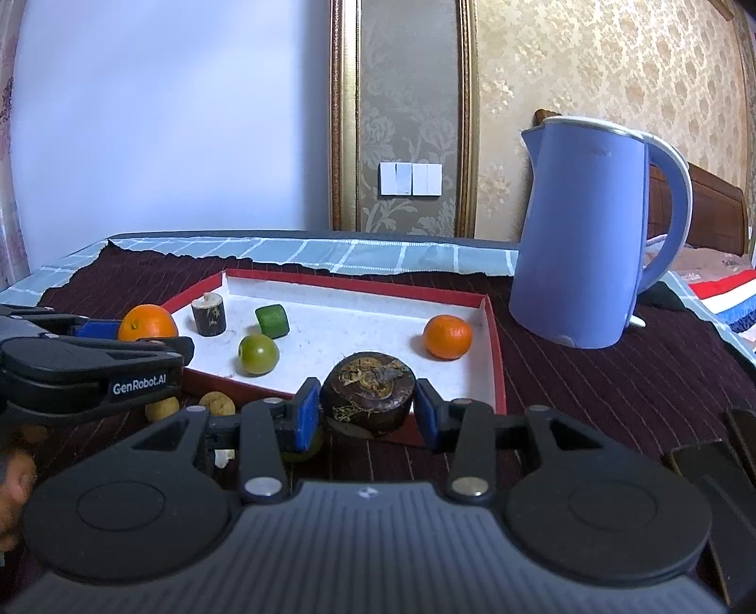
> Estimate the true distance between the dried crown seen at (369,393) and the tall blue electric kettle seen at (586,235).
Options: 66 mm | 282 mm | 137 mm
282 mm
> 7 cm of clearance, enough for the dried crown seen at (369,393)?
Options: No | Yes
Yes
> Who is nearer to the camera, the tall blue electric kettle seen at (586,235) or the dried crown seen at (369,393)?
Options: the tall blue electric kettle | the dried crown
the dried crown
